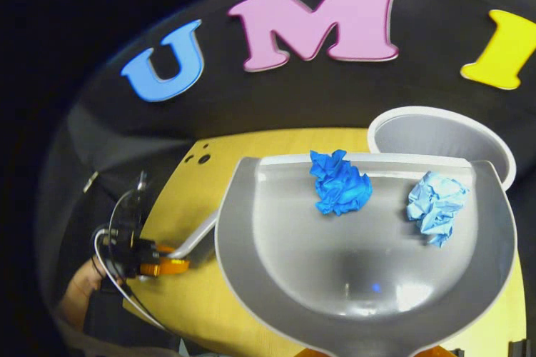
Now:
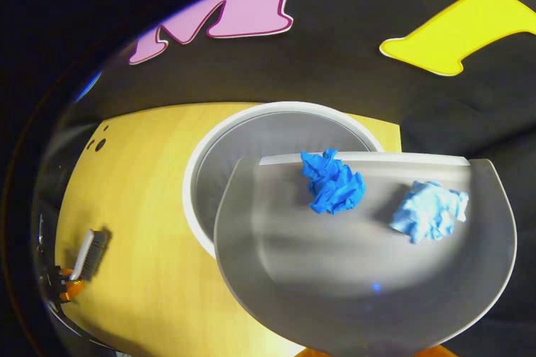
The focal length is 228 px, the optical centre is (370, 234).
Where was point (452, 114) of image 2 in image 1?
[521, 123]
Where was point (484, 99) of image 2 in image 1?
out of view
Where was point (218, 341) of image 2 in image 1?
hidden
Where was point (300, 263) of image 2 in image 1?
moved
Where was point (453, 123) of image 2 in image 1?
[524, 130]
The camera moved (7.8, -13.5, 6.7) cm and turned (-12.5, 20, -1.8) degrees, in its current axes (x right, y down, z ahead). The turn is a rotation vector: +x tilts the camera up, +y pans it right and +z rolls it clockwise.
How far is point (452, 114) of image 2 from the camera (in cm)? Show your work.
Match in image 1: (521, 123)
Lens distortion: too large to triangulate
Estimated depth ~ 40.0 cm
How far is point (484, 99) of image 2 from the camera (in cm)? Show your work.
Match in image 1: out of view, so can't triangulate
Estimated depth ~ 32.2 cm
